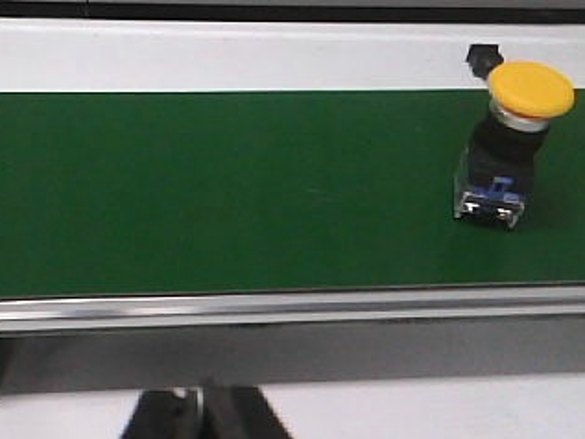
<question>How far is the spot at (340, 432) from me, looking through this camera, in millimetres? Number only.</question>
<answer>443</answer>
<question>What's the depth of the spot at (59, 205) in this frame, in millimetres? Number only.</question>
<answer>428</answer>
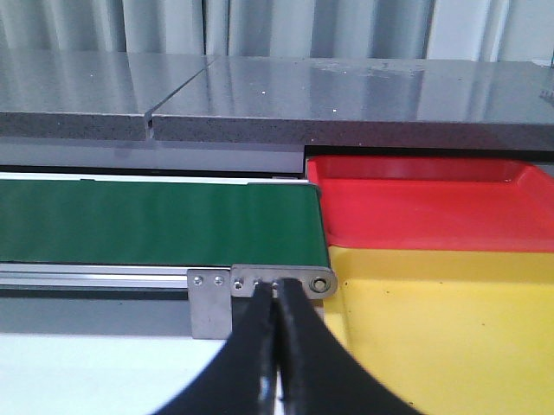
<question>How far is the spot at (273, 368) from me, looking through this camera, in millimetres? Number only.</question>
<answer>77</answer>
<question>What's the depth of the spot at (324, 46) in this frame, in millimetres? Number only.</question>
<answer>1228</answer>
